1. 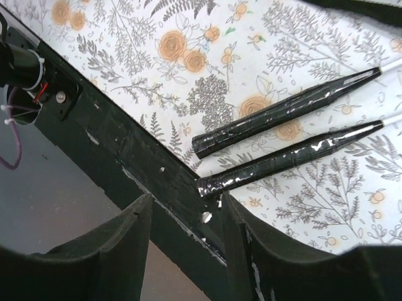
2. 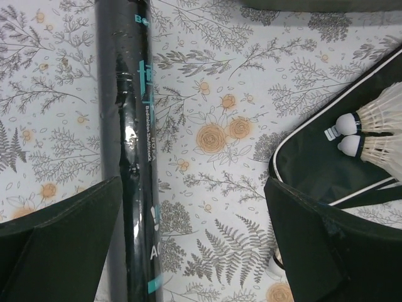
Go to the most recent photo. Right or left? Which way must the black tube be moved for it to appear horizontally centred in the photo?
right

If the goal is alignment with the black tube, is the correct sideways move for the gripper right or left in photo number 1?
right

